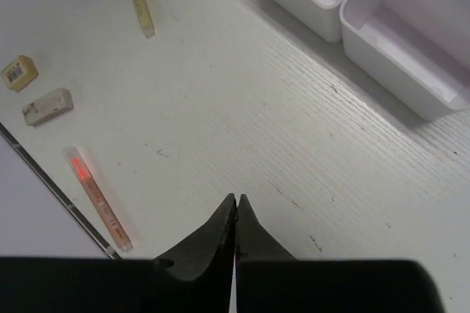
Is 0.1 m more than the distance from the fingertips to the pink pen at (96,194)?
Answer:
no
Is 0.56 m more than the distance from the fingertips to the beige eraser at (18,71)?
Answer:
yes
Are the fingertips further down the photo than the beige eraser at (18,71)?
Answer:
yes
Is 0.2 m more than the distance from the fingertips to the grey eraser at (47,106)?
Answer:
no
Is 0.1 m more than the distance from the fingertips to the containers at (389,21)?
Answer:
no
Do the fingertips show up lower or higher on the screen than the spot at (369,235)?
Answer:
higher
